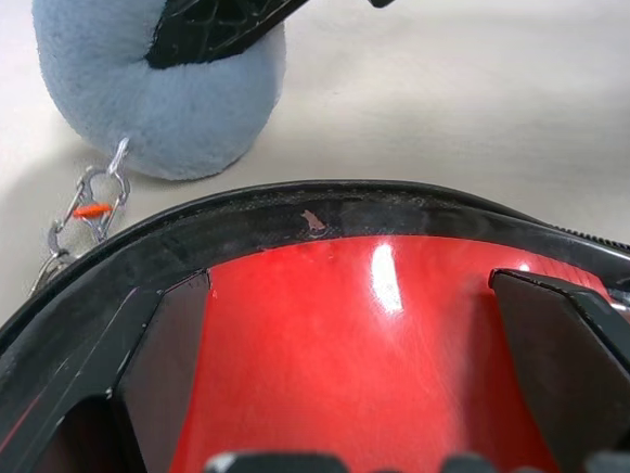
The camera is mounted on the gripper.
Tell me the distance from the viewpoint to the spot at pixel (378, 157).
[1] 18.3 cm
[2] 12.1 cm
1

Need depth of the shiny red fabric at (349, 332) from the camera.
[1] 10.5 cm
[2] 4.8 cm
[3] 2.2 cm
1

The spot at pixel (621, 407) is how far from the camera?
[1] 24.1 cm
[2] 12.2 cm
[3] 6.1 cm
3

Is the spot at pixel (265, 433) or is the spot at pixel (278, 158) the farther one from the camera?
[1] the spot at pixel (265, 433)
[2] the spot at pixel (278, 158)
2

